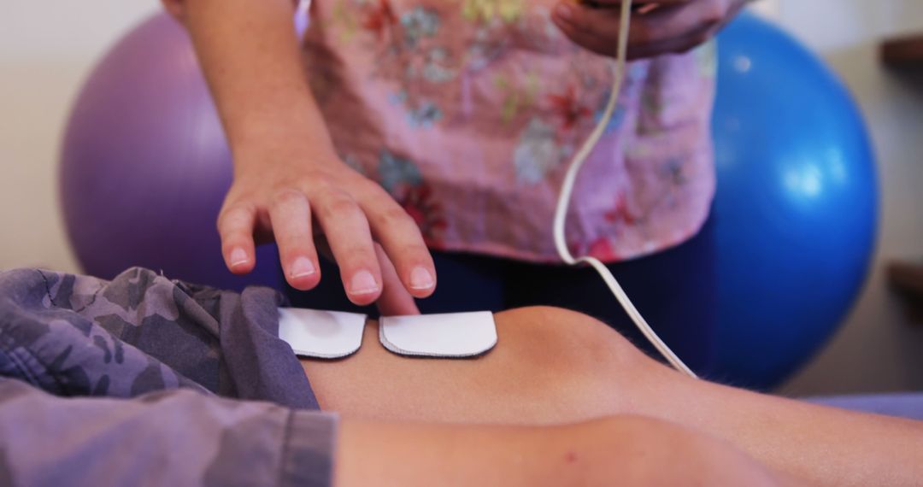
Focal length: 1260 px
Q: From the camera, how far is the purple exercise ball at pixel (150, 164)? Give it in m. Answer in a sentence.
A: The range from the camera to the purple exercise ball at pixel (150, 164) is 1.92 metres.
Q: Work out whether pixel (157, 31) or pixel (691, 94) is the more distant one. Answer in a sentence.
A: Looking at pixel (157, 31) and pixel (691, 94), the one further back is pixel (157, 31).
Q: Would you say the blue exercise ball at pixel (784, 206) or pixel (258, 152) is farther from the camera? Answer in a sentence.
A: From the camera's viewpoint, the farther of the blue exercise ball at pixel (784, 206) and pixel (258, 152) is the blue exercise ball at pixel (784, 206).
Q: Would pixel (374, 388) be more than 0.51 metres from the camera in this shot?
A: Yes.
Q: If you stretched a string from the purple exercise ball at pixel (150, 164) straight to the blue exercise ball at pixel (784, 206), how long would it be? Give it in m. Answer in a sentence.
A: The blue exercise ball at pixel (784, 206) lies at a distance from the purple exercise ball at pixel (150, 164) of about 0.96 metres.
